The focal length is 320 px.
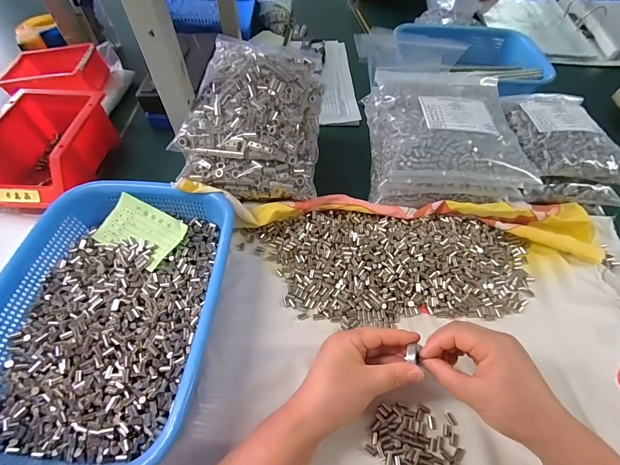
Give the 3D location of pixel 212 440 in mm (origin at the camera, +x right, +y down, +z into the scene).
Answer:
(-90, 194, 307)

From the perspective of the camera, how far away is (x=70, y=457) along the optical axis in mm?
277

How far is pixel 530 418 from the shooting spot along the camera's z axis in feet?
0.786

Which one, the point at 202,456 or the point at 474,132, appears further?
the point at 474,132

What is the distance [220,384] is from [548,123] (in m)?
0.527

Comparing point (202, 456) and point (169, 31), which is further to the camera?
point (169, 31)

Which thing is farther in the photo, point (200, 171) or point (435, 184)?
point (435, 184)

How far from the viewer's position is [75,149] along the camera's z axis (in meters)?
0.436

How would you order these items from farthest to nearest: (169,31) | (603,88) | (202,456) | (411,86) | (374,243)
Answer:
1. (603,88)
2. (411,86)
3. (374,243)
4. (169,31)
5. (202,456)

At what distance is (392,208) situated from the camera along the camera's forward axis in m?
0.427

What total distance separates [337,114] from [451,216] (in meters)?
0.290

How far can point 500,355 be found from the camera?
10.08 inches

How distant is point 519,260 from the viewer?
42.6cm

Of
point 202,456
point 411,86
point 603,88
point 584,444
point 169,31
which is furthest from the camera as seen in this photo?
point 603,88

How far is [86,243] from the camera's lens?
38.6 cm

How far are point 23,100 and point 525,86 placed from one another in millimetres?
836

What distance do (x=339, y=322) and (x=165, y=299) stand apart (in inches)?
7.55

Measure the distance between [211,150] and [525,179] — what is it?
1.279 feet

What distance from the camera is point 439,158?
1.294 ft

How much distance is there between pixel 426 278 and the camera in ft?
1.286

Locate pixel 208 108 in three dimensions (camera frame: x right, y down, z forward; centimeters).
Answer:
(-12.2, -15.1, 39.2)

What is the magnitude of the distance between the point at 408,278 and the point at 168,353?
27.2cm

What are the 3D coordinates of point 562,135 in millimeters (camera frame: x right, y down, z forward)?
(339, -129, 421)
